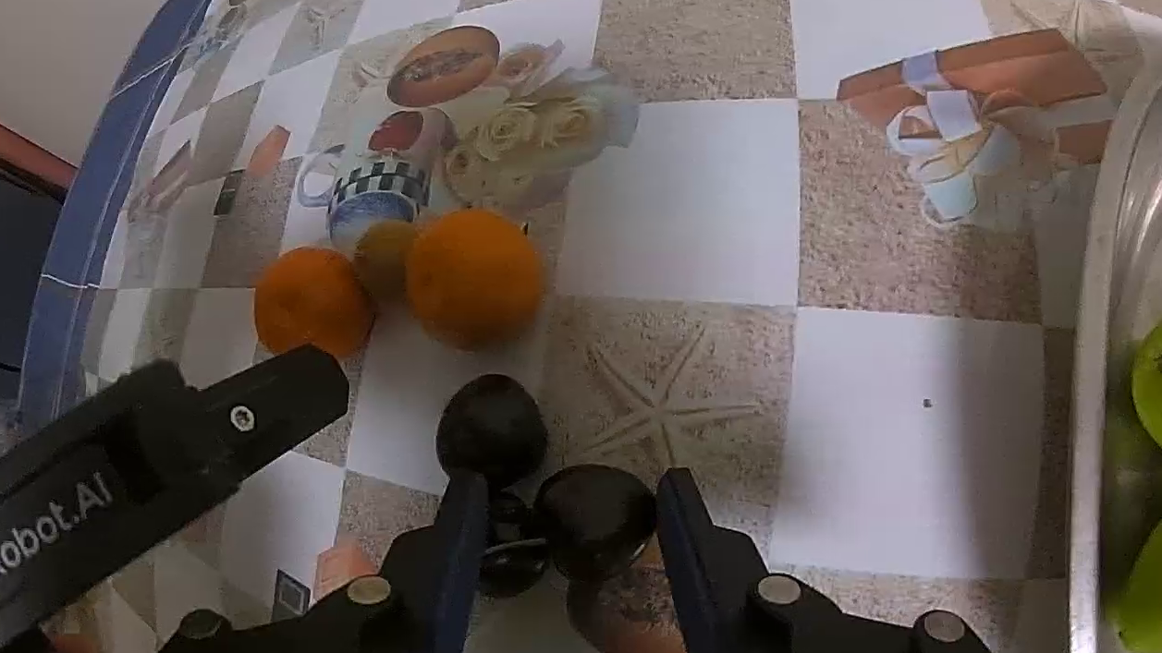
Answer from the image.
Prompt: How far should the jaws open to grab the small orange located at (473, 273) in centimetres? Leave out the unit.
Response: 3.5

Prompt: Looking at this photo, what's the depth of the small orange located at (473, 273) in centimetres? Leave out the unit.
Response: 13.4

